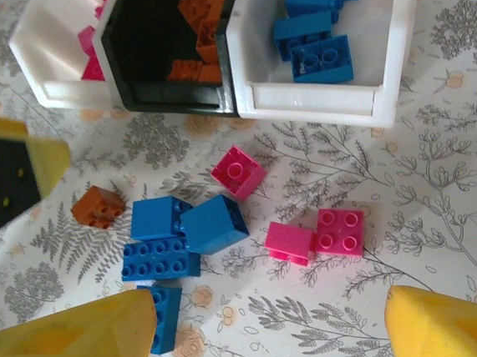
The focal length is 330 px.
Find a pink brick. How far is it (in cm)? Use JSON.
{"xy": [236, 172], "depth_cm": 26.6}
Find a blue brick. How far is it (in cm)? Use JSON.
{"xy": [215, 226], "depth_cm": 24.3}
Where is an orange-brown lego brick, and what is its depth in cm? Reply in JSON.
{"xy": [99, 206], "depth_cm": 28.6}
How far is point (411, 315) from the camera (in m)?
0.08
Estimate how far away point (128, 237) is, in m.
0.30
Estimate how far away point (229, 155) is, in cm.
26.9
